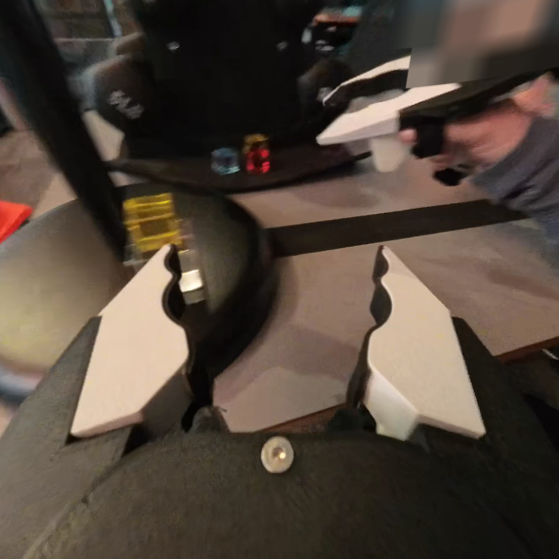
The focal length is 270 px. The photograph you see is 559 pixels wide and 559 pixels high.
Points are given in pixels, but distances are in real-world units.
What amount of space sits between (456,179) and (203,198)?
0.259 meters

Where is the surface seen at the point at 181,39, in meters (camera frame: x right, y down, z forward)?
(-0.113, -0.277, 0.300)

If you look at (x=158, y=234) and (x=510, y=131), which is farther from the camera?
(x=510, y=131)

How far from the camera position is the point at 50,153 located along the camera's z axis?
15.2 cm

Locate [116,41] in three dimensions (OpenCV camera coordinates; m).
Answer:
(-0.226, -0.331, 0.363)

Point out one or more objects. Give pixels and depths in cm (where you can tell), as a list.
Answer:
- red cube (258, 162): 36.8 cm
- grey table (478, 284): 26.1 cm
- round dark plate (234, 262): 22.5 cm
- blue cube (225, 161): 34.9 cm
- yellow acrylic cube (151, 220)
- black mat (290, 175): 36.2 cm

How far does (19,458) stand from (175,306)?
52 millimetres

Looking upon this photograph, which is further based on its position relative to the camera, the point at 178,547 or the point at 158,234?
the point at 158,234

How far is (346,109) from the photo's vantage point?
0.372 m

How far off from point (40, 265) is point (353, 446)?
262 mm

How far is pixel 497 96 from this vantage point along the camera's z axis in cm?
17.6

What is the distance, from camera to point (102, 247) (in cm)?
22.8

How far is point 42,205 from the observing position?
12.41 inches

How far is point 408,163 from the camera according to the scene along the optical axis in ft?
1.370

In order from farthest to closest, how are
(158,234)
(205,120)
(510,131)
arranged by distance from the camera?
(205,120) → (510,131) → (158,234)

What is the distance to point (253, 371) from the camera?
0.654 ft

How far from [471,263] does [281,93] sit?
1.070ft

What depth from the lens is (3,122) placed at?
6.652 feet
